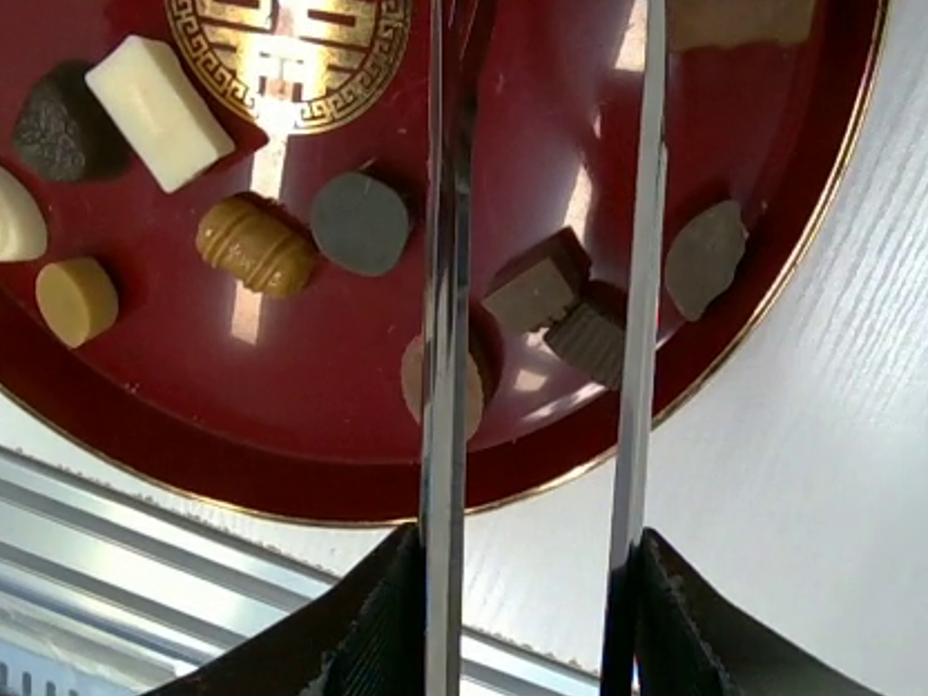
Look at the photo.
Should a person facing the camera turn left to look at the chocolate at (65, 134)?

no

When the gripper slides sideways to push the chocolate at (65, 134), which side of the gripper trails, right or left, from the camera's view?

right

